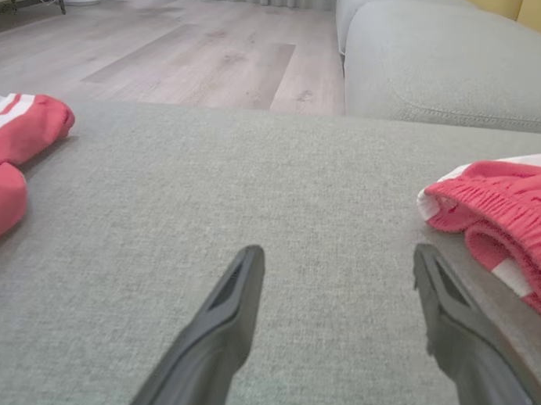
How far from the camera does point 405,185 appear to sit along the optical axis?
237mm

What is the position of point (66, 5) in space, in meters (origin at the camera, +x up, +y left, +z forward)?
(1.325, 1.349, 2.852)

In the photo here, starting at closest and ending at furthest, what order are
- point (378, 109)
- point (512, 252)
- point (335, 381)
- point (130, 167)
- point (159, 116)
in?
1. point (335, 381)
2. point (512, 252)
3. point (130, 167)
4. point (159, 116)
5. point (378, 109)

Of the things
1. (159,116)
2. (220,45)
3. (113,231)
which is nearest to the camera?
(113,231)

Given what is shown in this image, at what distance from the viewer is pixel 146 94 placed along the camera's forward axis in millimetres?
1473

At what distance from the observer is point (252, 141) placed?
0.994 ft

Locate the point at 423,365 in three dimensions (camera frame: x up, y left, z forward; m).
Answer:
(-0.063, -0.058, 0.135)

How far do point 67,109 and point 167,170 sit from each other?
0.104m

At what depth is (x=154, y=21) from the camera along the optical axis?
2.562m

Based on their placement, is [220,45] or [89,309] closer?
[89,309]

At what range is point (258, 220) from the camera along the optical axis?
21.2 cm

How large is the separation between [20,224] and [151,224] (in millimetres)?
67

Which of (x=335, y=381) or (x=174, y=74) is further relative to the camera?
(x=174, y=74)

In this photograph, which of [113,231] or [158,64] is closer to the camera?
[113,231]

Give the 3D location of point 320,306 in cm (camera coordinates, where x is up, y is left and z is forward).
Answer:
(-4.5, -2.1, 16.1)

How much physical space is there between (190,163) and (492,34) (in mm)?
858

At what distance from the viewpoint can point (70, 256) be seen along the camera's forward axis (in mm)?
195

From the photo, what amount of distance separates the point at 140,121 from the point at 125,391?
245 millimetres

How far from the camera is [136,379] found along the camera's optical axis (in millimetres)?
141

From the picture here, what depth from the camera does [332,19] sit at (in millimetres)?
2970

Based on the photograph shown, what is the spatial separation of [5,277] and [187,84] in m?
1.506

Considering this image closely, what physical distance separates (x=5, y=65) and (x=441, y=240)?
2001mm

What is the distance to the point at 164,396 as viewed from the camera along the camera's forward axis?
0.064 m
